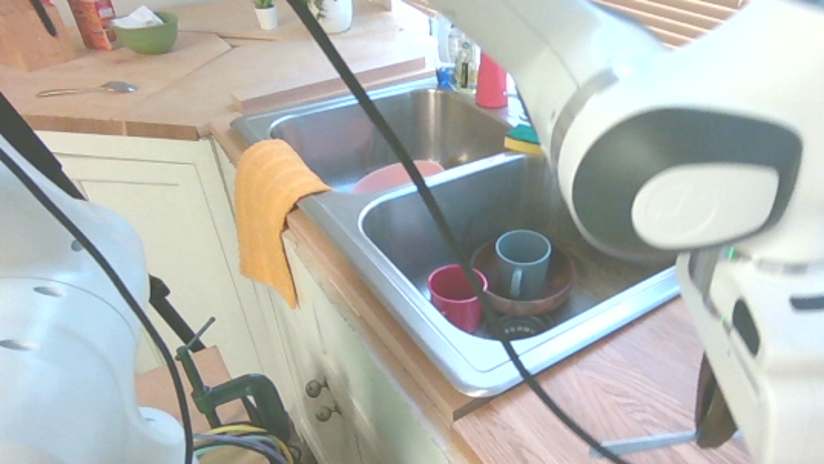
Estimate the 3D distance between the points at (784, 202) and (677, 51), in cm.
9.0
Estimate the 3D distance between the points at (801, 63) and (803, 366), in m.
0.15
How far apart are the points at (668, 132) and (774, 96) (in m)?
0.06
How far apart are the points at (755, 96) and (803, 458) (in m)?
0.21
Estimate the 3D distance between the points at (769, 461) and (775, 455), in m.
0.006
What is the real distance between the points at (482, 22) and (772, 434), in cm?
28.2
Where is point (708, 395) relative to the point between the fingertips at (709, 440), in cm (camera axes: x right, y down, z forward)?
-1.3, -4.4, -3.2
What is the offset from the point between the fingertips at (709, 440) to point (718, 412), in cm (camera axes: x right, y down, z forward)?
-1.1, -3.5, -4.8
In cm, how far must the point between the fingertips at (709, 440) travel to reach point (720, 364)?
11.2
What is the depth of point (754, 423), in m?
0.37
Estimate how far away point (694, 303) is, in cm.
46.6
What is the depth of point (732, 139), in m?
0.27
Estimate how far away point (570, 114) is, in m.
0.31
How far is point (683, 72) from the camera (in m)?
0.28
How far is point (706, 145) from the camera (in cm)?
26.9
